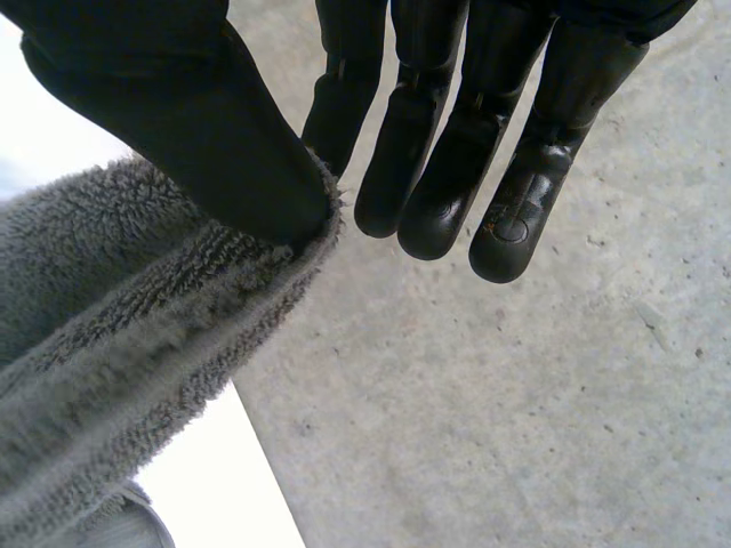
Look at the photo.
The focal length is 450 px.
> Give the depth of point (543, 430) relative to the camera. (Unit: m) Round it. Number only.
0.60
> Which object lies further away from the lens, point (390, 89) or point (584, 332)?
point (390, 89)
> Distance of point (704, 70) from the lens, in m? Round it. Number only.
0.62
